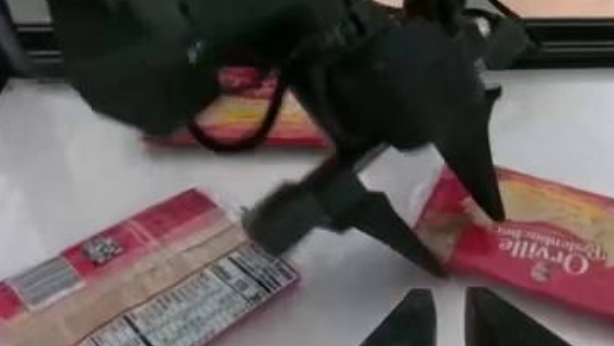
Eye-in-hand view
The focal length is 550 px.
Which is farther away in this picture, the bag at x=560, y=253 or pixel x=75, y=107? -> It's pixel x=75, y=107.
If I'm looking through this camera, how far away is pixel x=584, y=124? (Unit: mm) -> Roughly 425 mm from the viewpoint.
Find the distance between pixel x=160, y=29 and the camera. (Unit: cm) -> 19.8 cm.
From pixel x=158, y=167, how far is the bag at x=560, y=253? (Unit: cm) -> Straight line: 26.8 cm.
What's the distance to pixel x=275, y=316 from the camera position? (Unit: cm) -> I'd say 29.3 cm.
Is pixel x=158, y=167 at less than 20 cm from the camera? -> No
